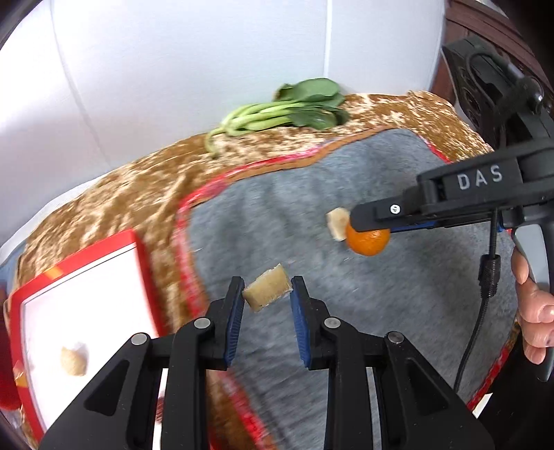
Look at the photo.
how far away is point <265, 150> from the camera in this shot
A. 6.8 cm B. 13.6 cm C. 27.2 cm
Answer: C. 27.2 cm
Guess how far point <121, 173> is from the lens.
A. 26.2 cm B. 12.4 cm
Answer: A. 26.2 cm
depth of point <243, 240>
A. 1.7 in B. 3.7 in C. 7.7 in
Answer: C. 7.7 in
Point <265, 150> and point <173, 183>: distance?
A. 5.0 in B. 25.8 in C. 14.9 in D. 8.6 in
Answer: A. 5.0 in
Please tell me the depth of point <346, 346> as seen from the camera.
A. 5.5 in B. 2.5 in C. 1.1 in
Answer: B. 2.5 in
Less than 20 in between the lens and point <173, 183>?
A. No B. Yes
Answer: B. Yes
